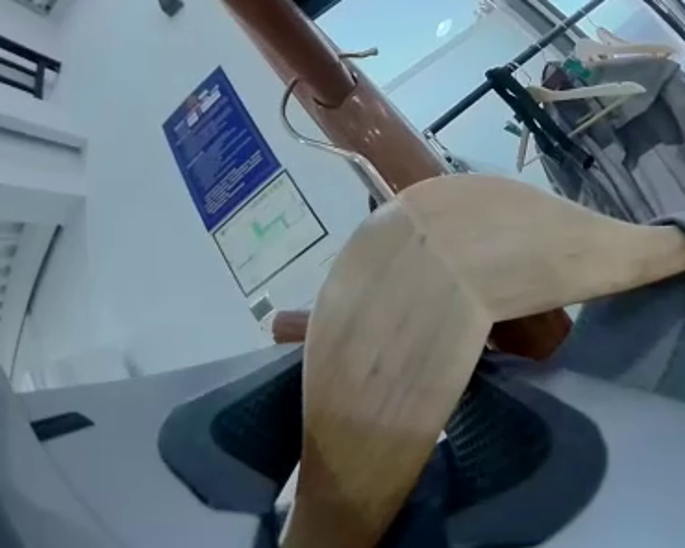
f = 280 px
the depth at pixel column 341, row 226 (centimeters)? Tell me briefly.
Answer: Relative to the camera, pixel column 341, row 226 sits at a depth of 66.1 cm.
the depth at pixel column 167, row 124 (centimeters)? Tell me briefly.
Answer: Relative to the camera, pixel column 167, row 124 sits at a depth of 79.1 cm.
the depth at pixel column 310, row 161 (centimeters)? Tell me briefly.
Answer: Relative to the camera, pixel column 310, row 161 sits at a depth of 66.1 cm.
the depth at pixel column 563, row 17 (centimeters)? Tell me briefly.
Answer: Relative to the camera, pixel column 563, row 17 sits at a depth of 57.4 cm.
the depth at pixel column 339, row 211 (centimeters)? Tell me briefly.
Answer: Relative to the camera, pixel column 339, row 211 sits at a depth of 65.8 cm.
